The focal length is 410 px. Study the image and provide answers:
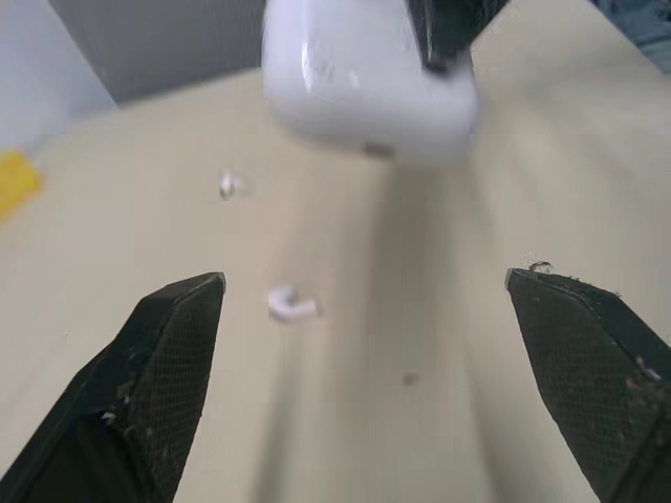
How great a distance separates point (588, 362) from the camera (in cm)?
6.9

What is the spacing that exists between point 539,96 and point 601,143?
7.4 centimetres

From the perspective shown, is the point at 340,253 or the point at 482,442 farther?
the point at 340,253

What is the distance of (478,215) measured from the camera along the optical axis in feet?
0.749

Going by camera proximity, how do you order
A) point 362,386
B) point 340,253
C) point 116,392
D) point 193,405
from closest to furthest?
point 116,392, point 193,405, point 362,386, point 340,253

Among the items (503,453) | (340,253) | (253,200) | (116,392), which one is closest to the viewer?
(116,392)

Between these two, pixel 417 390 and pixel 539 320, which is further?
pixel 417 390

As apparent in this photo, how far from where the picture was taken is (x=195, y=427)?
0.079 meters

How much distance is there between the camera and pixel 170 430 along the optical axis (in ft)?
0.221

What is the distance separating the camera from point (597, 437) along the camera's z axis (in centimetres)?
6.7

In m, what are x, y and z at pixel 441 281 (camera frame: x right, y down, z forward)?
(0.051, 0.015, 0.203)

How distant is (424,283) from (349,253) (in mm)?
51

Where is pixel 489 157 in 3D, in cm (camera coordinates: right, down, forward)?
(9.6, -6.0, 26.1)

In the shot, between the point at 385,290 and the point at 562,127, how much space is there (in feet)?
0.537

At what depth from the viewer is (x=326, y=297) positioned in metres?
0.218

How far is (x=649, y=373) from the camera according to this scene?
5.8cm

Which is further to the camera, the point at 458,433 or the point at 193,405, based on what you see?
the point at 458,433

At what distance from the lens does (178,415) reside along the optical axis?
0.233 feet

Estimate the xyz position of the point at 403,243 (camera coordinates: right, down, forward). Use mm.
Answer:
(36, -5, 230)

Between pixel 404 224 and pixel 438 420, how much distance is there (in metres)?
0.118

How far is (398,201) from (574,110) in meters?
0.135

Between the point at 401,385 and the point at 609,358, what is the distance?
0.373 feet

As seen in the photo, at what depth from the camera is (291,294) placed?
0.225m
